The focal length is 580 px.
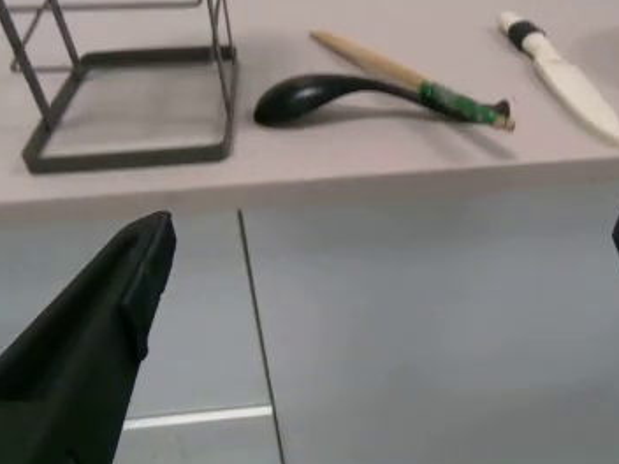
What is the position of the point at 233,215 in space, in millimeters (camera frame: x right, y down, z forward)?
(-45, -9, 348)

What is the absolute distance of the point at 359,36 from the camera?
0.501 m

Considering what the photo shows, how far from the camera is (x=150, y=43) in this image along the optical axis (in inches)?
19.92

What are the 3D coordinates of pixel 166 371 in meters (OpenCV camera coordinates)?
(-0.110, 0.108, 0.449)

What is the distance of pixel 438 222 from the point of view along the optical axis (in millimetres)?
363

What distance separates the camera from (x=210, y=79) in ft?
1.420

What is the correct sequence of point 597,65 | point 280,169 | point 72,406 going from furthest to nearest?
point 597,65 > point 280,169 > point 72,406

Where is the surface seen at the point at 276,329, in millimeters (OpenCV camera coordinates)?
(-24, 71, 420)

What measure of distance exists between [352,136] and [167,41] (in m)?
0.230

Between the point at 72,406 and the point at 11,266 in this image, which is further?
the point at 11,266

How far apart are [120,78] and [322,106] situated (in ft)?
0.526

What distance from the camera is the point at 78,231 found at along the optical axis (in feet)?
1.167

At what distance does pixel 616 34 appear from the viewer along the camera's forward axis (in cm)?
48.3

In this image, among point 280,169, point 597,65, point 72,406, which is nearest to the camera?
point 72,406

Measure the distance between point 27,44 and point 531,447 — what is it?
603 mm

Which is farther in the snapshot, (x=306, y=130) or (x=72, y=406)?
(x=306, y=130)

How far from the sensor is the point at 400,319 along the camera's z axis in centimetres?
42.4

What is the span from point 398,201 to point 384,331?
125 mm

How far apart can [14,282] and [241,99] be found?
0.189m

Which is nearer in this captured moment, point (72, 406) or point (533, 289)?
point (72, 406)

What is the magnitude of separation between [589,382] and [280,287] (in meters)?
0.310

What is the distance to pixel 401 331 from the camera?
0.433m

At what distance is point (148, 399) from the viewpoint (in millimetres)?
472
